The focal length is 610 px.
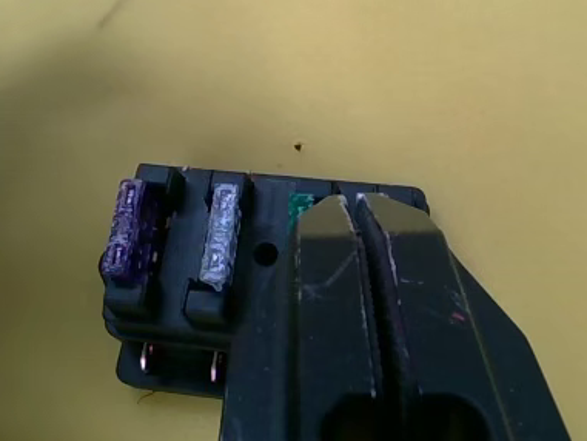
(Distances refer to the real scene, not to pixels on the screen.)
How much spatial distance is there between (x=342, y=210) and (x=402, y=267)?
0.98 inches

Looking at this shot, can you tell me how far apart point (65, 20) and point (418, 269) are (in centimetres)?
14.9

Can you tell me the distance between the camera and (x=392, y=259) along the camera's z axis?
0.074 metres

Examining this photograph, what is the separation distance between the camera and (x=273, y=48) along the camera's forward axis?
0.165m

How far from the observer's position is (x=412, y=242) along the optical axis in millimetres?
76

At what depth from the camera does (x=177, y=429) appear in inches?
5.29

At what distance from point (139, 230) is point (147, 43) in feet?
0.245

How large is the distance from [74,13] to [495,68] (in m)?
0.122

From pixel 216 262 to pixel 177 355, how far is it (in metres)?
0.028

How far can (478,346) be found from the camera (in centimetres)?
6.5

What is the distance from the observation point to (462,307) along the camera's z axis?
0.068m

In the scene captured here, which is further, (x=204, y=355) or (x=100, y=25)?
(x=100, y=25)

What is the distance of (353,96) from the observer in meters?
0.157

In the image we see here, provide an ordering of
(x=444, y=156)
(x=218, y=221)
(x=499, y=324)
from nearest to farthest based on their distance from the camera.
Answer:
(x=499, y=324) < (x=218, y=221) < (x=444, y=156)

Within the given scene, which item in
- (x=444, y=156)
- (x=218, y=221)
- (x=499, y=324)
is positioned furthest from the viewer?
(x=444, y=156)

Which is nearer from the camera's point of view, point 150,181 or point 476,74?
point 150,181

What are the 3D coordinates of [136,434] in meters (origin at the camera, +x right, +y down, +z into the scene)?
(-0.033, 0.045, 0.135)

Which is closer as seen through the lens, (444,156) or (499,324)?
(499,324)

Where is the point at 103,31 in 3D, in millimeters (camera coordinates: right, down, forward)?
(-55, -55, 174)

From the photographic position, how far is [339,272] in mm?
71

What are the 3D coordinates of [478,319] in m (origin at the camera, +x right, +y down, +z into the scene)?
(0.020, 0.011, 0.068)

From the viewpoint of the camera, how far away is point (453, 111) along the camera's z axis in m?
0.151
